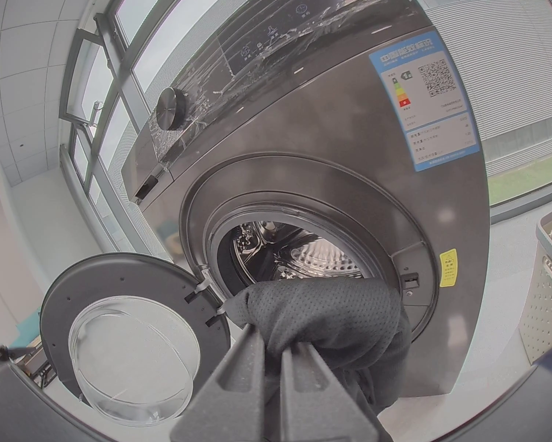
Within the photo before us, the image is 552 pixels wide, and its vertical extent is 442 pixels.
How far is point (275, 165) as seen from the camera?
211mm

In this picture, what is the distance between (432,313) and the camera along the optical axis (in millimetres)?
204

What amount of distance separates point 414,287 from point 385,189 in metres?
0.140

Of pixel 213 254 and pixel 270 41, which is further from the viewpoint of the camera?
pixel 213 254

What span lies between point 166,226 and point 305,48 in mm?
395

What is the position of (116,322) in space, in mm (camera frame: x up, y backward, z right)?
(-202, -274, -309)

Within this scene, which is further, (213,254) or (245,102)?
(213,254)

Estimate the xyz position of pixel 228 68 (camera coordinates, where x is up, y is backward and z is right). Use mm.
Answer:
(161, -163, -49)

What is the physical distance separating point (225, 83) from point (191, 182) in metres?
0.155

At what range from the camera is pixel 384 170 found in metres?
0.162

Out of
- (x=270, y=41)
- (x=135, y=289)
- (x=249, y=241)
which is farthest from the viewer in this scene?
(x=249, y=241)

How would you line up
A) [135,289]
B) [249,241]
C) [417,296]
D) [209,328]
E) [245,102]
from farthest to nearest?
[249,241], [209,328], [135,289], [417,296], [245,102]

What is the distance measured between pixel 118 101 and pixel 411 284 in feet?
7.705

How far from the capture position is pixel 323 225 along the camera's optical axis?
221mm

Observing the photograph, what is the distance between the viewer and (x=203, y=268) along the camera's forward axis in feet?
1.348

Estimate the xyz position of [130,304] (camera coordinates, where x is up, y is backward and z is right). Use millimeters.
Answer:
(-171, -304, -291)

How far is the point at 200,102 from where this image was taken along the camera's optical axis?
0.194 meters

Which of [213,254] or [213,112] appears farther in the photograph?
[213,254]

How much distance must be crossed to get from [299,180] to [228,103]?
118 millimetres

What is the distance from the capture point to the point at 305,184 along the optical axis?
21.1cm

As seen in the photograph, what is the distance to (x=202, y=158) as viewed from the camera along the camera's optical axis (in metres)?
0.241

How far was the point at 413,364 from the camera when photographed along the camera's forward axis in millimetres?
262
